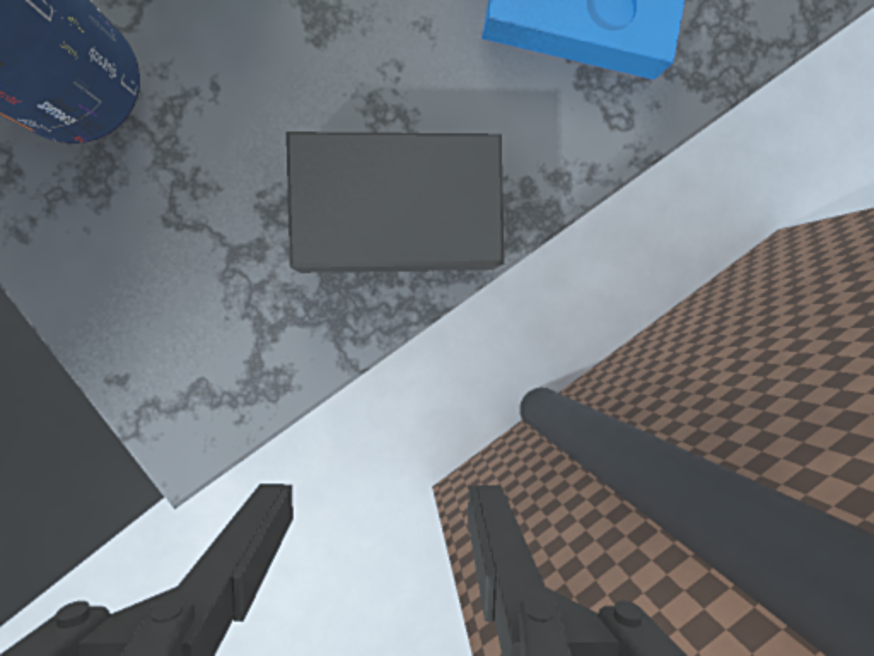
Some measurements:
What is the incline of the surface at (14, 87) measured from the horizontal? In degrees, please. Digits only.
90

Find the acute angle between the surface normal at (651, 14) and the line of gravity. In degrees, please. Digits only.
0

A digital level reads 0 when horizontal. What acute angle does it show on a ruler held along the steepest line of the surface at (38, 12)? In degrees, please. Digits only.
90

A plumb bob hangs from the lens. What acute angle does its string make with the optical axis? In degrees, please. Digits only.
5

